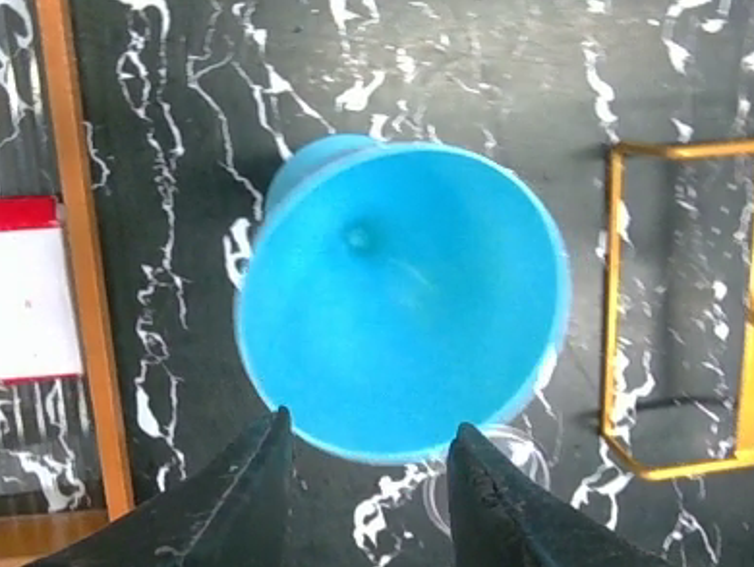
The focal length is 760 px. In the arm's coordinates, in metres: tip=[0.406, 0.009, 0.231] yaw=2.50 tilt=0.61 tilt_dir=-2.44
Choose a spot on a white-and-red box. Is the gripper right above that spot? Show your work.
White-and-red box: pixel (8, 268)
Going straight down, the gripper lands at: (318, 297)
Gap right in the image ≈ -0.123 m
Gap up in the image ≈ 0.001 m
Image right, in the arm's axes = (cos(yaw), sin(yaw)) = (cos(2.50), sin(2.50)) = (-0.801, 0.598)
Image up, in the arm's axes = (-sin(yaw), cos(yaw)) = (-0.598, -0.801)
Move = gap right × image right + gap up × image up = -0.123 × (-0.801, 0.598) + 0.001 × (-0.598, -0.801) = (0.098, -0.074) m
New position = tip + move = (0.406, 0.009) + (0.098, -0.074) = (0.504, -0.065) m
Length of the move = √(0.098² + (-0.074)²) = 0.123 m
Lined up (within 0.02 m)? 0.123 ≥ 0.02, so no
